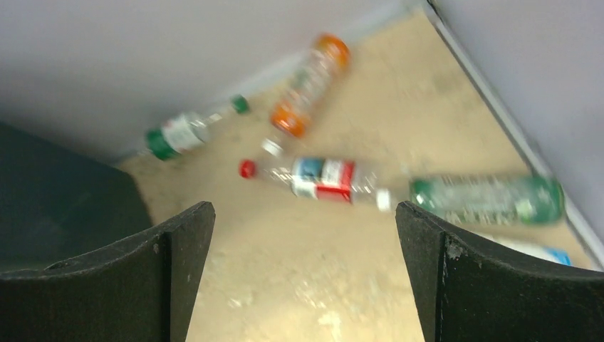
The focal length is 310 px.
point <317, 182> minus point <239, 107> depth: -97 millimetres
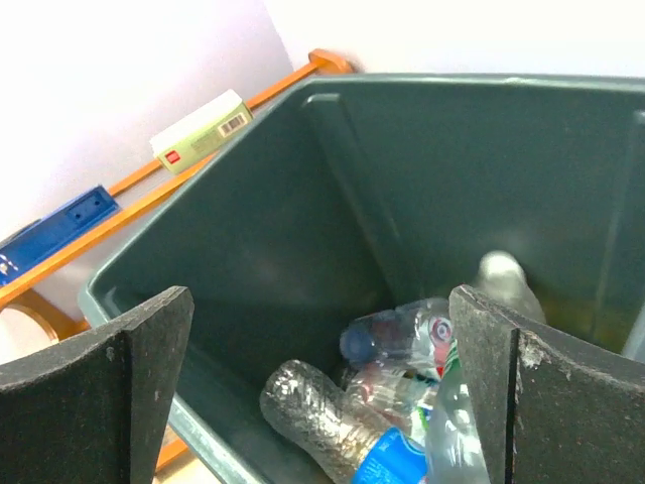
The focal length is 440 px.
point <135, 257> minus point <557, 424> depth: 241 millimetres
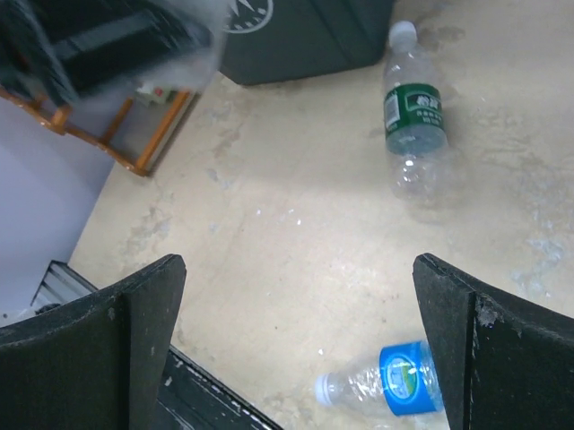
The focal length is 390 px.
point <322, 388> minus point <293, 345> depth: -75 millimetres
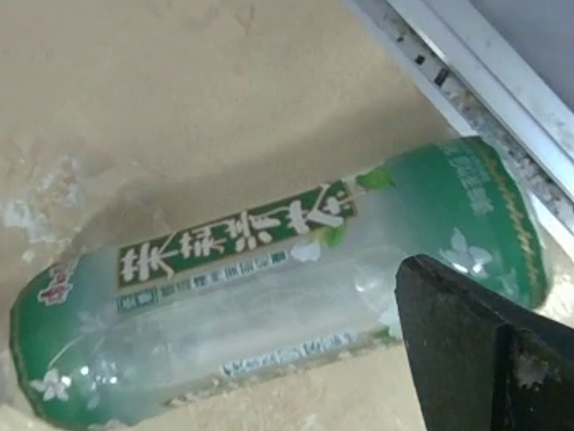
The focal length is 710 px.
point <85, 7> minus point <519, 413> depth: 172 millimetres
